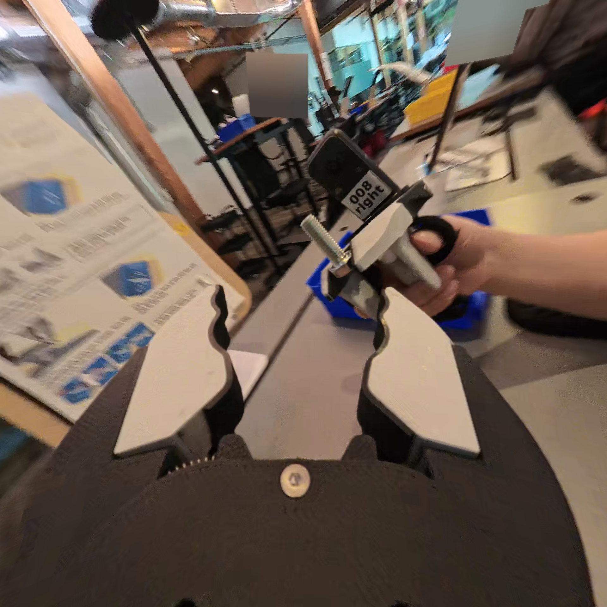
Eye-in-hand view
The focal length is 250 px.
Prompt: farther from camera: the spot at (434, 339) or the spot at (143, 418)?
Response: The spot at (434, 339).

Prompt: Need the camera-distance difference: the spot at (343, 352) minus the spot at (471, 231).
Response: 10.0 in.

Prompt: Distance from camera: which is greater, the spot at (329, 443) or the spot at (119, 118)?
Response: The spot at (119, 118).

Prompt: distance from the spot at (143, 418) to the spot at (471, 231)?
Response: 9.8 in.

